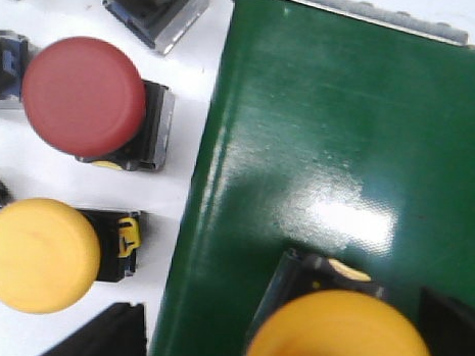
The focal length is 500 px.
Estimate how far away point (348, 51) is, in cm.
17.0
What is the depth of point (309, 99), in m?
0.171
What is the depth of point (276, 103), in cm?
17.0
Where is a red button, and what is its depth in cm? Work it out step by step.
Location: (83, 87)
Endpoints: (22, 96), (144, 96)
Size in pixels = 144 - 22 = 122 px
True size: about 3.8 cm
Distance = focal length * true size / size in pixels = 500 * 3.8 / 122 = 15.6 cm
